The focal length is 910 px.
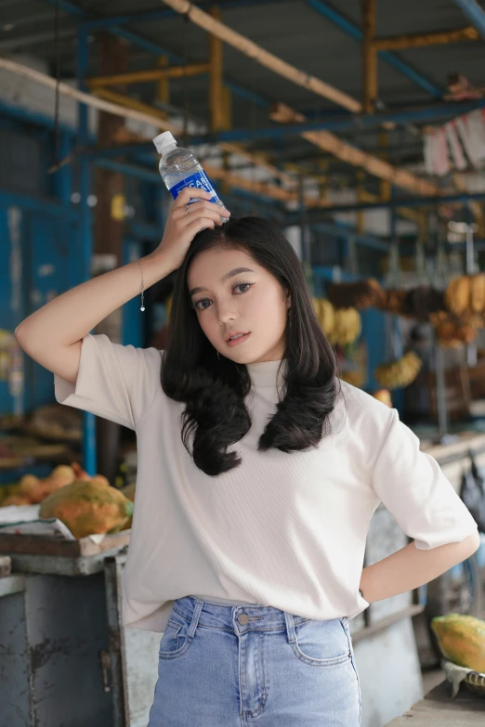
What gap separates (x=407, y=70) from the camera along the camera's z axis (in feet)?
23.3

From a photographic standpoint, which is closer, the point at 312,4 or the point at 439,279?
the point at 312,4

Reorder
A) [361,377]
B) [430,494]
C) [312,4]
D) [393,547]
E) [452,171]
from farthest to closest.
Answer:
[361,377] → [452,171] → [312,4] → [393,547] → [430,494]

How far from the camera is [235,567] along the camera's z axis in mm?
1724

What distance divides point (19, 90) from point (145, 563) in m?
6.12

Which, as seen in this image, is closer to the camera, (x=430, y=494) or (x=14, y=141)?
(x=430, y=494)

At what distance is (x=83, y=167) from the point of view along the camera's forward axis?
17.6 ft

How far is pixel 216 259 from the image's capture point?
182cm

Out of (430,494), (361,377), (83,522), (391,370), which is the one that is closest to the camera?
(430,494)

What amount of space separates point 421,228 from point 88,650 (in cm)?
977

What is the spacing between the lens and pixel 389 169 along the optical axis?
7.29 metres

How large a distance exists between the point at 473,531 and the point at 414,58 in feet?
19.2

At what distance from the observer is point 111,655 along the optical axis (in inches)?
109

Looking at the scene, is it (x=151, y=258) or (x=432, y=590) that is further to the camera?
(x=432, y=590)

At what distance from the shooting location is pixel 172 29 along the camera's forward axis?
608 centimetres

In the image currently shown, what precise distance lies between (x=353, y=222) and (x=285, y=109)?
9.36 metres

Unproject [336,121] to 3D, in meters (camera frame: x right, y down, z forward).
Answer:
(0.49, -1.25, 4.66)

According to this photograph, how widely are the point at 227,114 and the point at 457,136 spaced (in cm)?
250

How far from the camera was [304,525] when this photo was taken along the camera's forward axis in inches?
68.4

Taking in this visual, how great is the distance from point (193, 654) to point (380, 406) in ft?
2.02

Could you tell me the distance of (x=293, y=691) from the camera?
1686 millimetres

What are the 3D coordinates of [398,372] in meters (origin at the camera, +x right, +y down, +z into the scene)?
(1.52, 0.09, 8.87)

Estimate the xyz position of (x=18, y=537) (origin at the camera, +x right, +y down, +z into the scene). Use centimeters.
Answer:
(-72, 56, 290)
